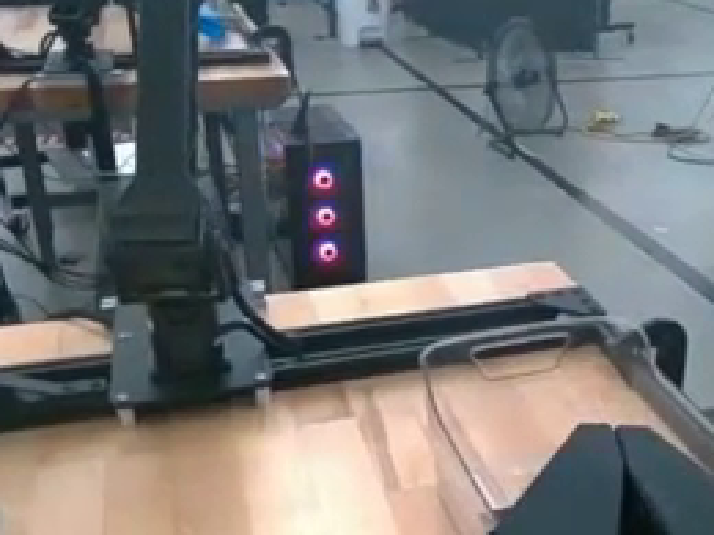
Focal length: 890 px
**Question:** How far away does the point at (314, 245) sit from the point where this was shot? Roughly is fine. Reply in plain English.
**Answer:** I'd estimate 2.9 m.

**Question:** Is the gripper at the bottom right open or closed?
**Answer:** It looks closed, with its two black fingers together.

**Question:** depth from camera for the point at (432, 270)
Roughly is fine. Reply in plain English.
**Answer:** Approximately 3.2 m.

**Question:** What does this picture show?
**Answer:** A wooden workbench with a black robot arm mount and a clear plastic container on it, in a grey-floored workshop with a computer tower and a fan in the background.

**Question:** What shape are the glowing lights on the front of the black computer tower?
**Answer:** They are round, like rings.

**Question:** Can you tell how much farther the camera is from the point at (657, 75) than from the black floor fan at (528, 75)? Roughly is fine. Reply in plain English.
**Answer:** Around 0.8 m deeper.

